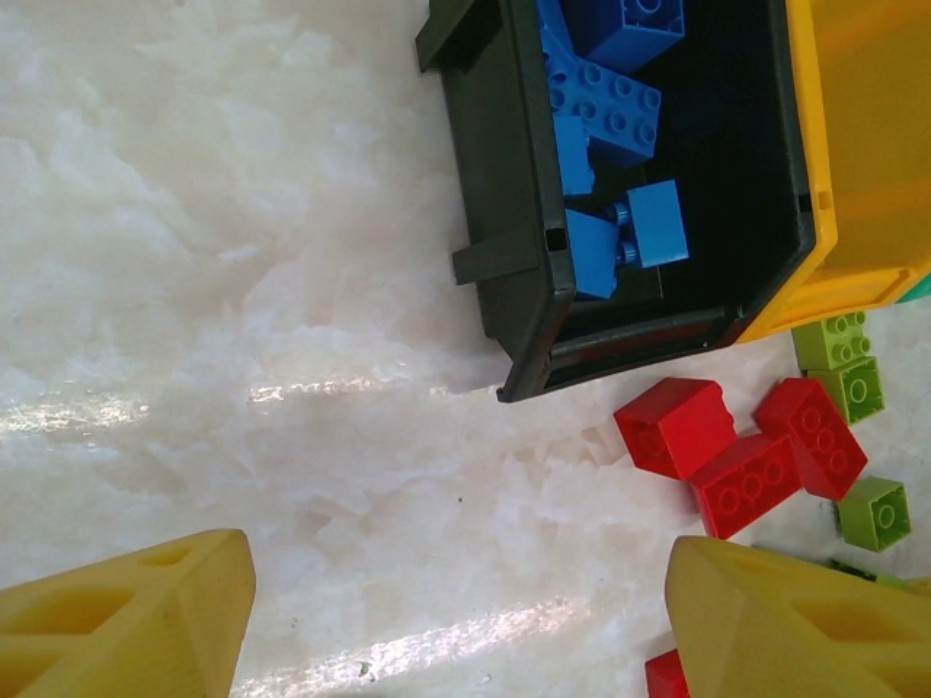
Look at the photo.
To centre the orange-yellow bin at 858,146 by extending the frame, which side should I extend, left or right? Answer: Right.
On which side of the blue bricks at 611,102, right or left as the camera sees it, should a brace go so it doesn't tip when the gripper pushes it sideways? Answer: Right.
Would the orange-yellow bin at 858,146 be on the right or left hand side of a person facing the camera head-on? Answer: Left.
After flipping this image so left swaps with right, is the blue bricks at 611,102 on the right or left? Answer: Left.
